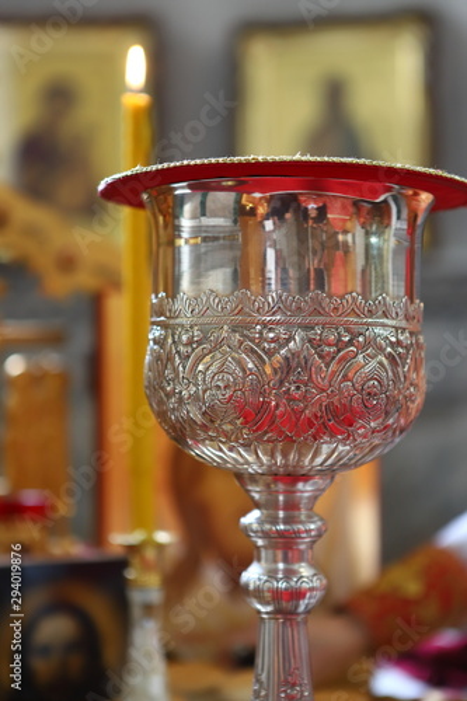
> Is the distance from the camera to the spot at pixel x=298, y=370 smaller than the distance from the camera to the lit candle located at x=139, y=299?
Yes.
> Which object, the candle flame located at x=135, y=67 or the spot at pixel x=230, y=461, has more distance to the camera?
The candle flame located at x=135, y=67.
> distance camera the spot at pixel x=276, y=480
0.695m.
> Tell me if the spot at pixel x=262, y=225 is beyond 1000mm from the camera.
No.
